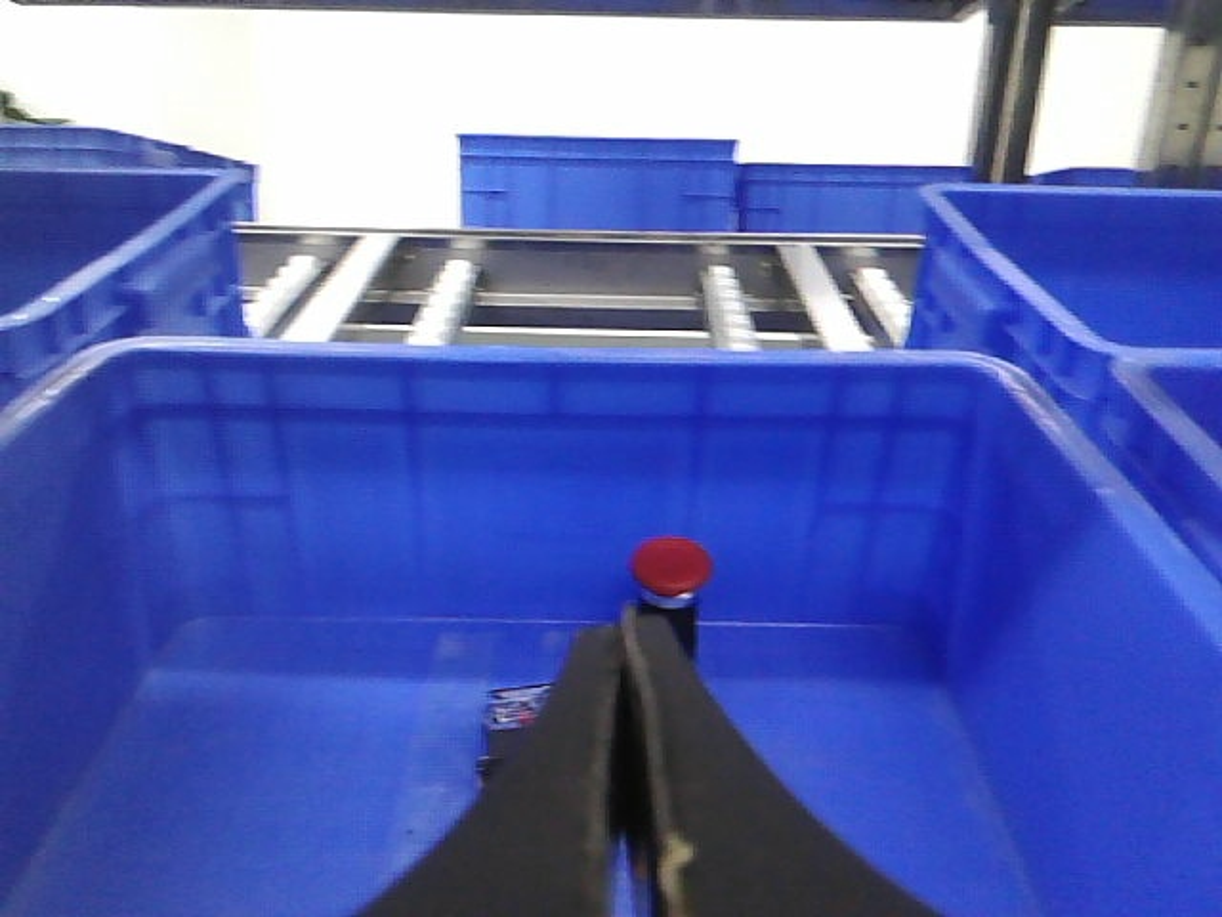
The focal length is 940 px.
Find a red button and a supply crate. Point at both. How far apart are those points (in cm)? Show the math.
Red button: pixel (673, 564), depth ≈ 43.6 cm
Supply crate: pixel (281, 554), depth ≈ 48.9 cm
Offset in the image plane ≈ 19.9 cm
Depth offset = 48.9 - 43.6 = 5.3 cm
Total distance = sqrt(offset in the image plane^2 + depth offset^2) = sqrt(19.9^2 + 5.3^2) = 20.6 cm
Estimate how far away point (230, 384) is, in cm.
44.3
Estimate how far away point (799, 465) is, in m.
0.461
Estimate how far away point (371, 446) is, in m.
0.457
